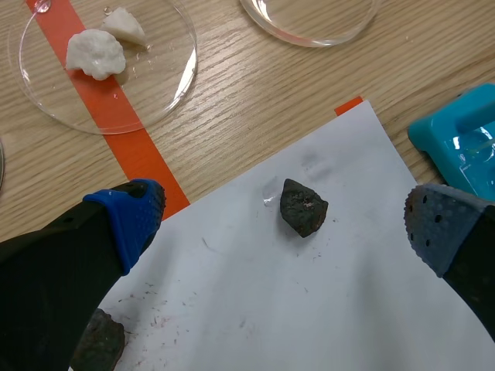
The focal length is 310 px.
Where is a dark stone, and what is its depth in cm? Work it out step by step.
Position in the image: (303, 206)
Endpoints: (282, 192), (321, 225)
Size in pixels = sqrt((321 - 282)^2 + (225 - 192)^2) = 51 px
Real size ≈ 2.5 cm
Distance from the camera = focal length * real size / size in pixels = 310 * 2.5 / 51 = 15.2 cm
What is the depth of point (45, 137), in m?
0.148
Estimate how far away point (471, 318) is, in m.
0.162
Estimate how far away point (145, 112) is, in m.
0.157
